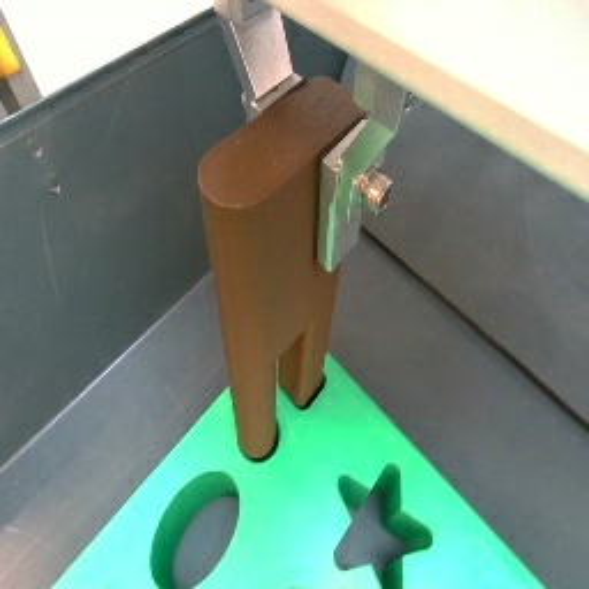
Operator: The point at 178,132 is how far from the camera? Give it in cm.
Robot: approx. 27.9cm
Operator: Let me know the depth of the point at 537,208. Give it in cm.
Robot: approx. 28.3cm
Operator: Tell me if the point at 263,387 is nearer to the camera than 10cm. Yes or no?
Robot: no
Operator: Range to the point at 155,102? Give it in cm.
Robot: approx. 26.0cm
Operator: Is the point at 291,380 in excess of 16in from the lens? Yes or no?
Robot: no
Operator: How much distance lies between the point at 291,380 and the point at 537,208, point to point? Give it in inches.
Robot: approx. 8.9in
